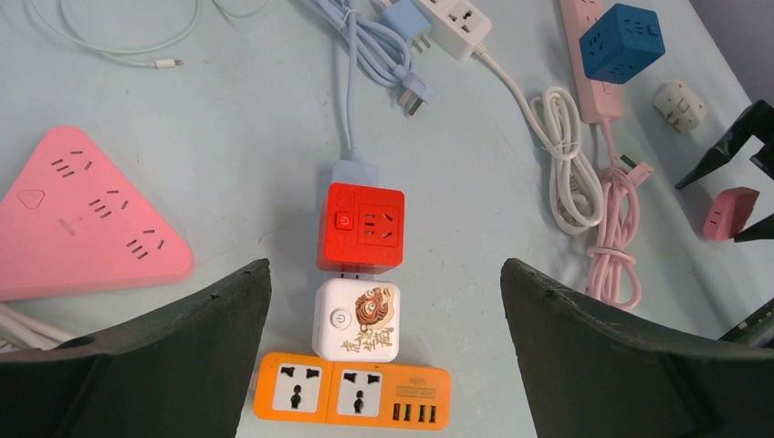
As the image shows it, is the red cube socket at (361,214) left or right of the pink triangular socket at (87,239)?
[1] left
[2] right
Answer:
[2] right
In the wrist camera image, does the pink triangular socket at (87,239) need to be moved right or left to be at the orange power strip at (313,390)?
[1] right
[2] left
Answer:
[1] right
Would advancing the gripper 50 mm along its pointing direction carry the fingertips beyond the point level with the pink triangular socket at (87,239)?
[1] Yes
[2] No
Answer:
[2] No
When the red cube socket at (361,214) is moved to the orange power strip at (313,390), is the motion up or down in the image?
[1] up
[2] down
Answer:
[2] down
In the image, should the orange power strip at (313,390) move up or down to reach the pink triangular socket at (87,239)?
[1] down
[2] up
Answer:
[2] up
